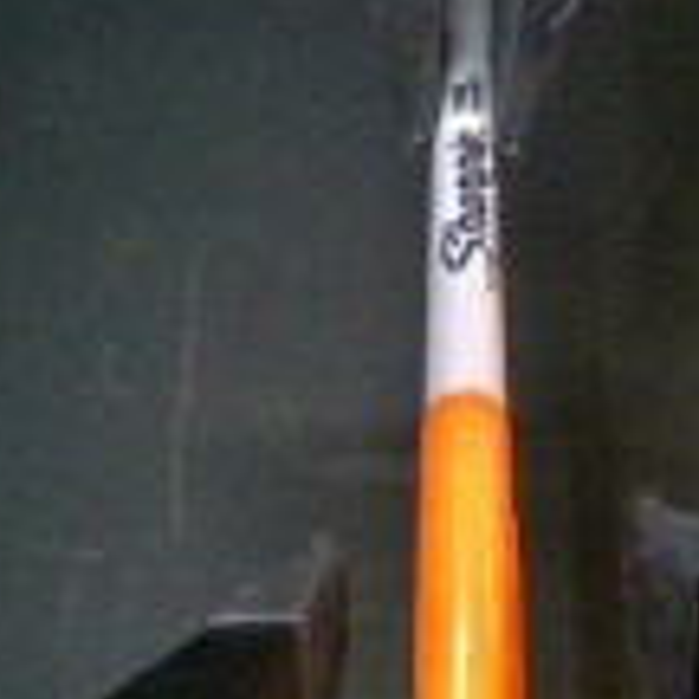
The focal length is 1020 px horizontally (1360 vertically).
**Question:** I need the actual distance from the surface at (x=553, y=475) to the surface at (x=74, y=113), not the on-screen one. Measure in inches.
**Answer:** About 7.0 inches, straight-line.

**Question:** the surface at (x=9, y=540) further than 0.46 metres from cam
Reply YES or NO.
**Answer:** NO.

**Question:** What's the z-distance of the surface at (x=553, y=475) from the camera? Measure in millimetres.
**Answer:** Around 290 millimetres.

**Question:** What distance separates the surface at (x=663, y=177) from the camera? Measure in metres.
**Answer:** About 0.329 metres from the camera.

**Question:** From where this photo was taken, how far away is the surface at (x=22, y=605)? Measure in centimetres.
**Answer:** It's roughly 28.0 centimetres from the lens.

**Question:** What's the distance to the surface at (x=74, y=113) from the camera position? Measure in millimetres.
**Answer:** The surface at (x=74, y=113) sits about 342 millimetres away.

